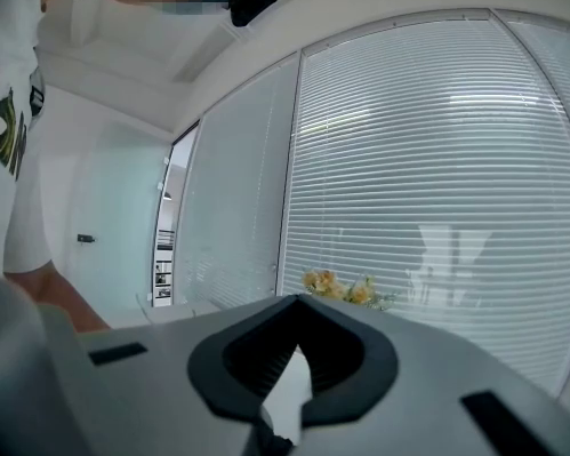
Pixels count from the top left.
camera range to the spot at pixel (297, 110) (mm) = 703
the spot at pixel (424, 142) camera distance (mm) = 380
the spot at pixel (213, 186) z-depth (mm) = 1060
Euclidean the spot at pixel (213, 186)–the spot at pixel (199, 97) (mm) = 1446
depth order the spot at pixel (155, 254) vs the spot at pixel (187, 223) - farther = spot at pixel (155, 254)
